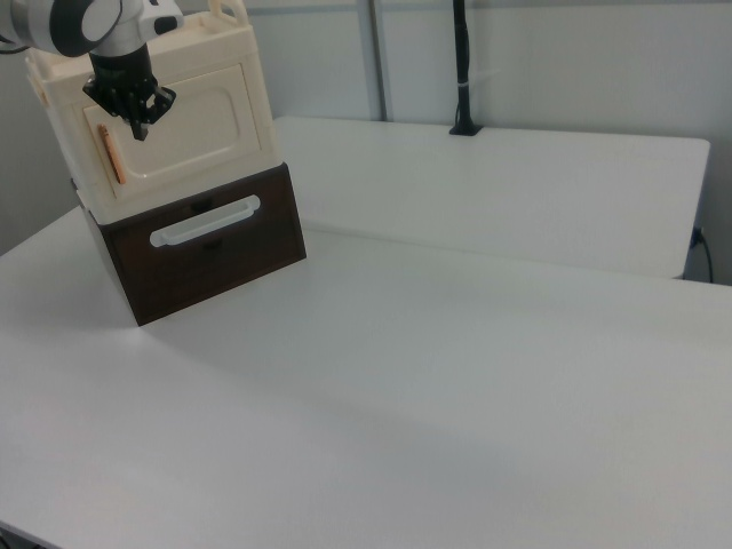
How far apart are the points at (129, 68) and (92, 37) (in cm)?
13.7
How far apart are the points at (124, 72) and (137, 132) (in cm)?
13.9
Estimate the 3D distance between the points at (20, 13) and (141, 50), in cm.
19.0
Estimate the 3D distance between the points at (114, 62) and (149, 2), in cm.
8.8
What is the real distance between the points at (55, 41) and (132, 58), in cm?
15.9
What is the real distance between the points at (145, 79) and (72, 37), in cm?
19.0
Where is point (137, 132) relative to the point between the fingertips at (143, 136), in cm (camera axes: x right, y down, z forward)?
-0.2, -0.3, -2.0
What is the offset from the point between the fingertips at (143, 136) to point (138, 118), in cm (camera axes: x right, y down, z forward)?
0.9, -1.7, -4.9
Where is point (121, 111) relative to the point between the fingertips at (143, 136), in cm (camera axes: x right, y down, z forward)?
-1.2, -2.4, -6.0
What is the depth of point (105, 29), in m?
0.786
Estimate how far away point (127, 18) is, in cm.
85.0
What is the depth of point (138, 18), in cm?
86.5
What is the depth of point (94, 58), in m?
0.898
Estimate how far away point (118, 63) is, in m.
0.896
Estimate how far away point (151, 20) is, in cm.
87.8
